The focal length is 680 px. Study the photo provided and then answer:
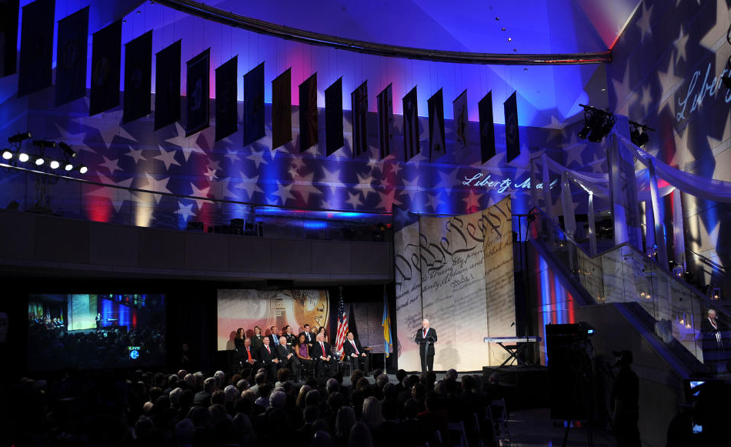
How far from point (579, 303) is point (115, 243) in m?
9.47

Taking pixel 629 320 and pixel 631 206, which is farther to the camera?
pixel 631 206

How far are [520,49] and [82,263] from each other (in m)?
16.8

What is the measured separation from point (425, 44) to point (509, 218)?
8.38 meters

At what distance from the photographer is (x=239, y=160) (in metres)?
22.2

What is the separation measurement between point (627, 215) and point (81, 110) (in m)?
15.7

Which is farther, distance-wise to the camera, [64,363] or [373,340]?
[373,340]

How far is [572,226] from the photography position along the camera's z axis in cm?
1683

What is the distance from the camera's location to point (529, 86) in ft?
83.1

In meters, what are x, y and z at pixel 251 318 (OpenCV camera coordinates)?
(-3.21, 2.68, 19.00)

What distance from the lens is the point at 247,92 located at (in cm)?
1775

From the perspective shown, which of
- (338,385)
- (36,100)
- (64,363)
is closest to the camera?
(338,385)

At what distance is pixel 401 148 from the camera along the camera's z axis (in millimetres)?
24519

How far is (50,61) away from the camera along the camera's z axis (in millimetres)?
13381

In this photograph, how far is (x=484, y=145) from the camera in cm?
2015

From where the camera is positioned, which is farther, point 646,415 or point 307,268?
point 307,268

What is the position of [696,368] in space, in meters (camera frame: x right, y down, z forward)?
(3.96, 1.73, 8.13)

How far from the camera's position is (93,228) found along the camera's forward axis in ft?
44.7

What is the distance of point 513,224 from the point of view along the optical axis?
2045 cm

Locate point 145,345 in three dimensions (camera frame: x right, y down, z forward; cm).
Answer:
(-560, 309, 1718)

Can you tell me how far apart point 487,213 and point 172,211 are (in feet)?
27.3

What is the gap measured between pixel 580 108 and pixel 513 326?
10944 mm

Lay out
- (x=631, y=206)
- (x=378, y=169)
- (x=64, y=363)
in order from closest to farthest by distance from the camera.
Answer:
1. (x=631, y=206)
2. (x=64, y=363)
3. (x=378, y=169)
